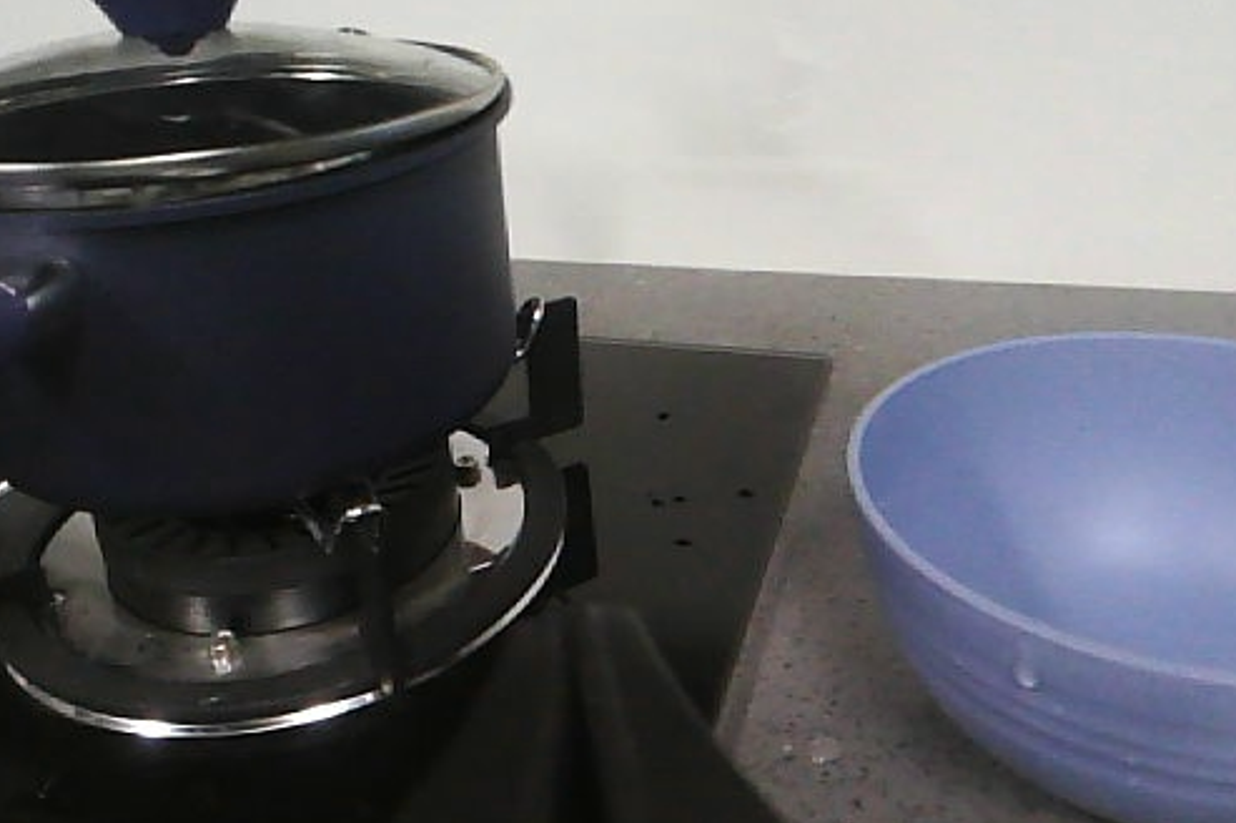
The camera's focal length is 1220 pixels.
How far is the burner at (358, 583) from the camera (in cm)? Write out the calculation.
True size ≈ 16.2 cm
Endpoints: (2, 658), (559, 542)
Size in the image = √((559 − 2)² + (658 − 542)²) = 569 px
Distance from the camera = focal length × true size ÷ size in the image = 1220 × 16.2 ÷ 569 = 34.7 cm
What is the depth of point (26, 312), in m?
0.27
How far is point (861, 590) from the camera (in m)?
0.37
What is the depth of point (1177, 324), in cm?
51.7
